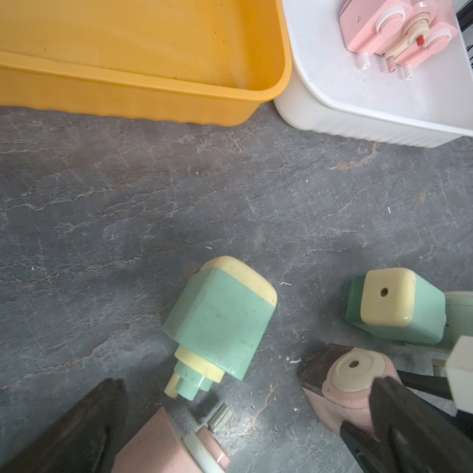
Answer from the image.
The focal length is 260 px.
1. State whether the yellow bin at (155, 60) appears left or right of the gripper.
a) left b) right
a
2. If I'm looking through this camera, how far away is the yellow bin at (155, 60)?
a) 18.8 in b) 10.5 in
b
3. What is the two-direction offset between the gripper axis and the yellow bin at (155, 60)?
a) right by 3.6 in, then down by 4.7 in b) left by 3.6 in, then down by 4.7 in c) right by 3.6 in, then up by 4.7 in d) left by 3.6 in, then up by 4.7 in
d
